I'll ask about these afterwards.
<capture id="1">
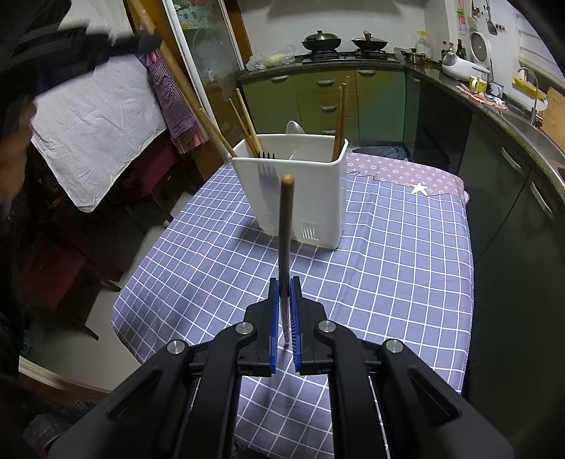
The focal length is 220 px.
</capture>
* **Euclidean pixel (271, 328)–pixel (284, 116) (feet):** 6
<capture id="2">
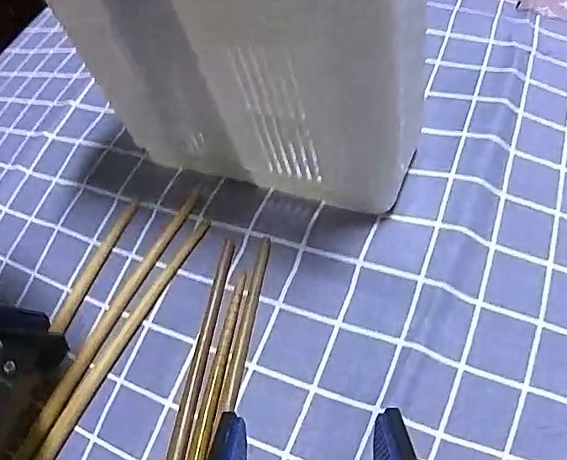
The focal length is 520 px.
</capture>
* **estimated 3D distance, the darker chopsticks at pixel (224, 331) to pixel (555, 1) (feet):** 1
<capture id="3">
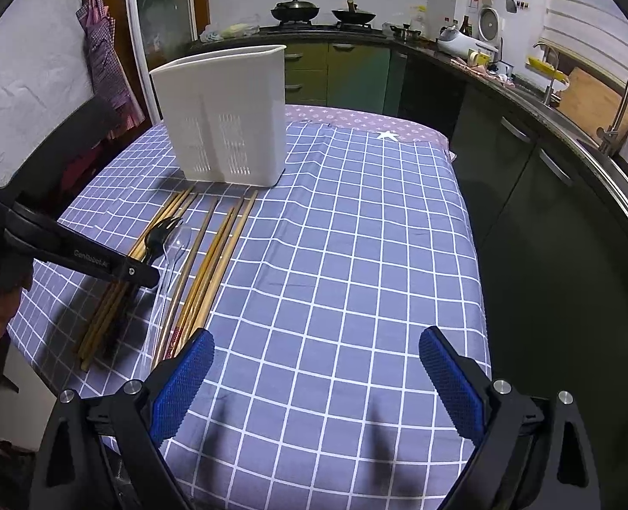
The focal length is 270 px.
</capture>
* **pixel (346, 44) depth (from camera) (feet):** 4
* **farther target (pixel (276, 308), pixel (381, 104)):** pixel (381, 104)
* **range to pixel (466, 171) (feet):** 3
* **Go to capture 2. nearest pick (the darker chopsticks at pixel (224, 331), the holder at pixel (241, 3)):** holder
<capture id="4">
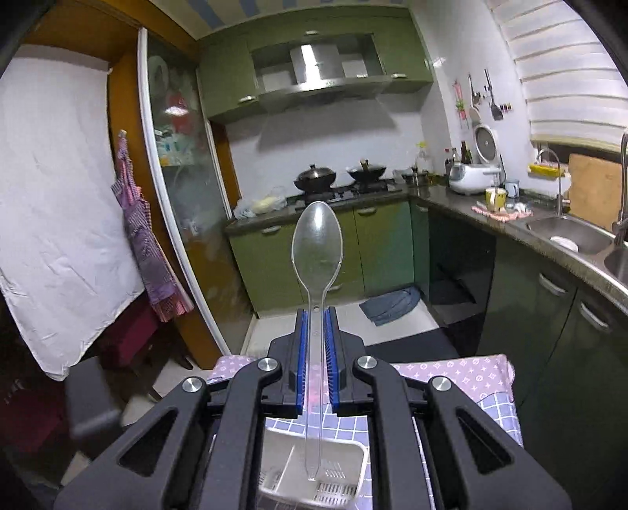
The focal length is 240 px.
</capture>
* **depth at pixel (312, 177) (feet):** 5
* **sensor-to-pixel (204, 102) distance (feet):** 5
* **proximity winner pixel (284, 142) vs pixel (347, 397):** pixel (347, 397)
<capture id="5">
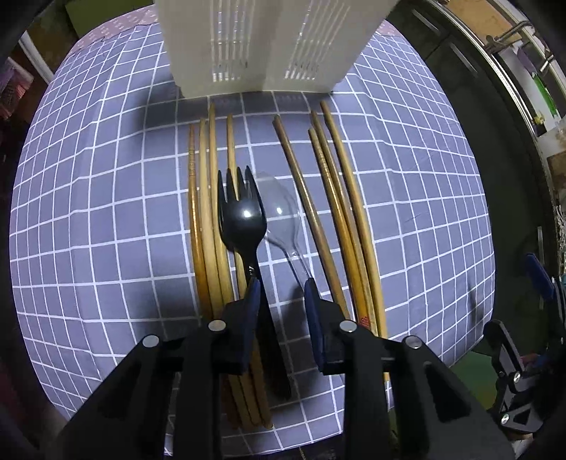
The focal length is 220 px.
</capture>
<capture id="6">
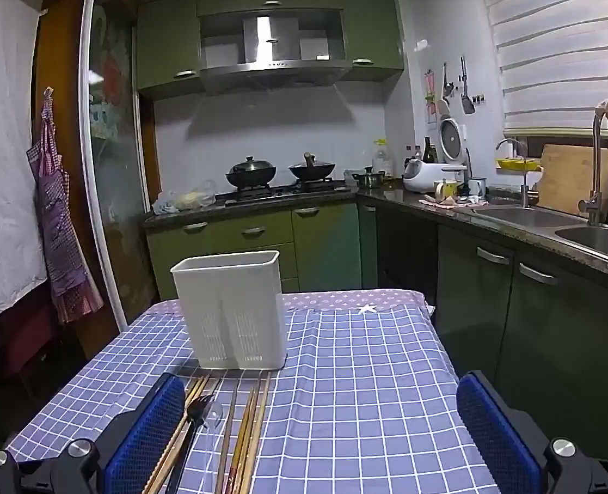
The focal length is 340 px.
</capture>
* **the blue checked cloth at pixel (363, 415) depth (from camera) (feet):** 1
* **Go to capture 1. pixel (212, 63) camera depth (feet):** 3
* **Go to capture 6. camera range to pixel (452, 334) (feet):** 4
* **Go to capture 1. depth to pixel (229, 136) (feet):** 4
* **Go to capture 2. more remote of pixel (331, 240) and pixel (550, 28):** pixel (550, 28)
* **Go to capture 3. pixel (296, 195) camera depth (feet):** 1
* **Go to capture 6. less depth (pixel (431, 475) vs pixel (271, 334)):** pixel (431, 475)
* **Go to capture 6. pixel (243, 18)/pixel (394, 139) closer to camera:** pixel (243, 18)
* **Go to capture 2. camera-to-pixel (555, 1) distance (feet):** 1
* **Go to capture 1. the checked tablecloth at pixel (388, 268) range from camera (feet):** 1
